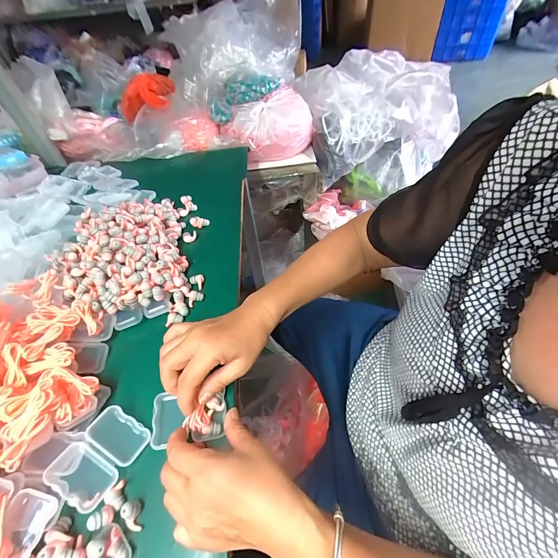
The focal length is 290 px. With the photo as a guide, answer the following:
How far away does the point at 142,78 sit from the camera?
873 mm

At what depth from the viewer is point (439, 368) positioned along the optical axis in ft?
0.841

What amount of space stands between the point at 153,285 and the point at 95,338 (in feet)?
0.315

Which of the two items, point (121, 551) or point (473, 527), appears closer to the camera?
point (473, 527)

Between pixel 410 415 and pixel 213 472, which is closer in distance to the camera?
pixel 213 472

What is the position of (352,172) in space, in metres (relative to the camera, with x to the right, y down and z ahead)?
(0.219, -0.317, 0.862)

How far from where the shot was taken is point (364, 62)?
0.802 metres

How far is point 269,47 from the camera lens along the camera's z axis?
3.285ft

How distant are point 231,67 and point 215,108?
139 millimetres

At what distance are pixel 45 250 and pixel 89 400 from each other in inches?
10.86

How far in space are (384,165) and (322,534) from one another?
885 millimetres

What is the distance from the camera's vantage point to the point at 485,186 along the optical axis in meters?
0.234

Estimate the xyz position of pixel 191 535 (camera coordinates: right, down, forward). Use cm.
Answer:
(-7.0, 20.4, 23.0)

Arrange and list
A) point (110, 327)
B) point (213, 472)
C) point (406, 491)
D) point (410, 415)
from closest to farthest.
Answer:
point (213, 472) < point (410, 415) < point (406, 491) < point (110, 327)

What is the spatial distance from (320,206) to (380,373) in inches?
23.54

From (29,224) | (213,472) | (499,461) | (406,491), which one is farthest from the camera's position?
(29,224)

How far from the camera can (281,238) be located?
1.294m

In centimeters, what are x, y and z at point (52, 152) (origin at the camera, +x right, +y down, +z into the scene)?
(-55.5, -30.9, 71.0)

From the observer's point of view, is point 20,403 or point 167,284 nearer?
point 20,403

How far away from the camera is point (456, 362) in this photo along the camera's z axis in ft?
0.789

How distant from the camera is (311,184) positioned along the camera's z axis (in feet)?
2.698

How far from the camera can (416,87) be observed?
2.854ft

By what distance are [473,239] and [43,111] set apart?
92.8cm
